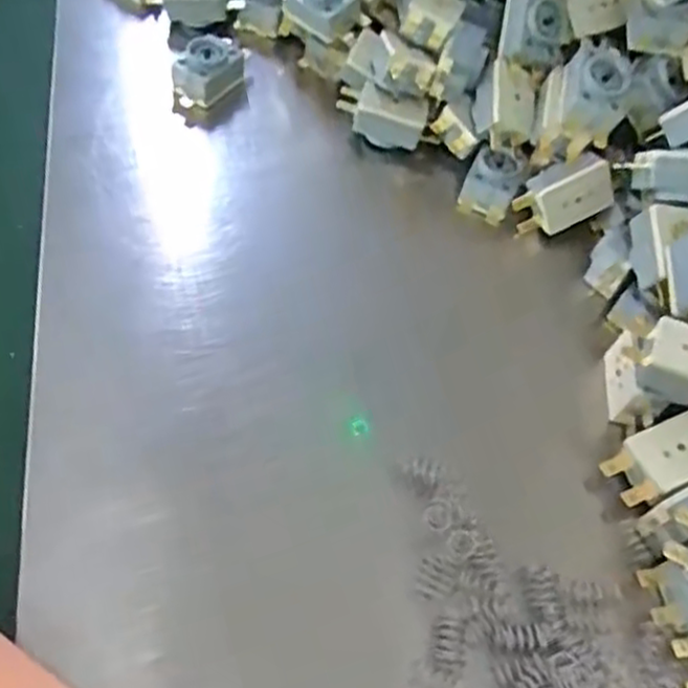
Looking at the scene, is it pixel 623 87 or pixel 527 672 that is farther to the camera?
pixel 623 87

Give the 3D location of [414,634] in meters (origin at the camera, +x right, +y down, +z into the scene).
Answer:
(0.026, 0.108, 0.279)

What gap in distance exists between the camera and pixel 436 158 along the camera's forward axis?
0.43 meters

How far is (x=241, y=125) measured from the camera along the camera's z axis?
0.43 m

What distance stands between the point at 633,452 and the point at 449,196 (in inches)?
7.09

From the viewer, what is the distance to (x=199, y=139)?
418 mm

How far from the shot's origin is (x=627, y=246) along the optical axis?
1.235 ft

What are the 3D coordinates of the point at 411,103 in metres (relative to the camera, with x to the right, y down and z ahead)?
(0.036, -0.131, 0.423)

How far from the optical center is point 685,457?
31.8 cm

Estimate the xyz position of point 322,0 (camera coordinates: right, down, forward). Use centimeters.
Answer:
(-1.3, -19.6, 44.5)

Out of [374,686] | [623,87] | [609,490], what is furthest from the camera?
[623,87]

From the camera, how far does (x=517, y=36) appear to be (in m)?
0.40

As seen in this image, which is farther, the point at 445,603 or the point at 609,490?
the point at 609,490

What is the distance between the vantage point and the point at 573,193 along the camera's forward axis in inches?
15.60

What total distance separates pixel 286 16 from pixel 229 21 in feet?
0.11

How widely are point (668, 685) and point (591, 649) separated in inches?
1.21

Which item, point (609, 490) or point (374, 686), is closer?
point (374, 686)

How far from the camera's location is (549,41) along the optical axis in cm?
40.9

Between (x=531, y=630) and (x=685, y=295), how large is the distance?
0.16 meters

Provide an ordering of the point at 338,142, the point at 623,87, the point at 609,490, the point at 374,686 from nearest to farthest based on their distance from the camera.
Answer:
the point at 374,686, the point at 609,490, the point at 623,87, the point at 338,142

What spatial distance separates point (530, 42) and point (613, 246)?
11.5 cm

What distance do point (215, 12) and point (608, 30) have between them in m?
0.23

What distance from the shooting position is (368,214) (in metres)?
0.44
